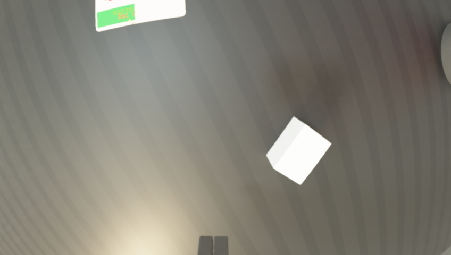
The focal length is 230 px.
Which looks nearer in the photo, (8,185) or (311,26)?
(311,26)

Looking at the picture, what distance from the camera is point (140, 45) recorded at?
7.33 inches

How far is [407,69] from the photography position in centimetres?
19.6

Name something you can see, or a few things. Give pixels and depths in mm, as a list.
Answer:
- block (297, 150): 182 mm

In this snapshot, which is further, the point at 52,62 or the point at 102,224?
the point at 102,224

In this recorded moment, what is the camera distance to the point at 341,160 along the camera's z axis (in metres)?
0.22

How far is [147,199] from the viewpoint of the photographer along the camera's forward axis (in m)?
0.22

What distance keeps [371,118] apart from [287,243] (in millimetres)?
170

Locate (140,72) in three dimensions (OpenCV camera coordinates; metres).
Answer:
(-0.075, -0.049, 0.192)

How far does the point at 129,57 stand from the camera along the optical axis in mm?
188

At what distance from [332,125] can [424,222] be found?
0.27 meters

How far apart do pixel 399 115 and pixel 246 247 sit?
0.23 meters

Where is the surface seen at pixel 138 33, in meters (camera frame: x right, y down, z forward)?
(-0.077, -0.083, 0.183)

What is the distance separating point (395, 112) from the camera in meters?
0.21

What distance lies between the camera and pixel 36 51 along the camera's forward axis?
0.591 ft

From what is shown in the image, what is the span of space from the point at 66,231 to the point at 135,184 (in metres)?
0.14

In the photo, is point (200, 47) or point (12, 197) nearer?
point (200, 47)

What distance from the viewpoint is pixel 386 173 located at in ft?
0.74
